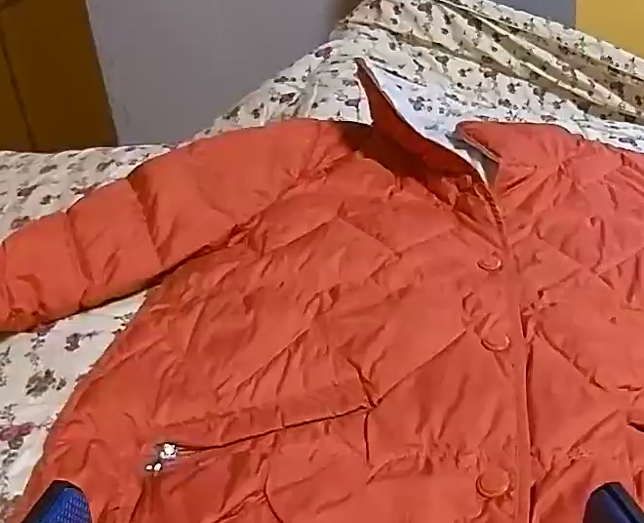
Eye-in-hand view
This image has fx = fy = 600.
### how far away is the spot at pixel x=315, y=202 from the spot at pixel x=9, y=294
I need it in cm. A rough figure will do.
26

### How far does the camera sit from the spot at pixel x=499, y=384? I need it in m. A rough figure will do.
0.32

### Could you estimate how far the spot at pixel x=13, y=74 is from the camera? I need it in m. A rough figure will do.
1.38

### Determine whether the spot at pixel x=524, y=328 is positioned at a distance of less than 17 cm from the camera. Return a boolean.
False

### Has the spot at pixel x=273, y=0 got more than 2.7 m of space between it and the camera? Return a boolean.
False

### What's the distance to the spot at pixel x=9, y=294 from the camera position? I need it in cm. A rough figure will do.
44

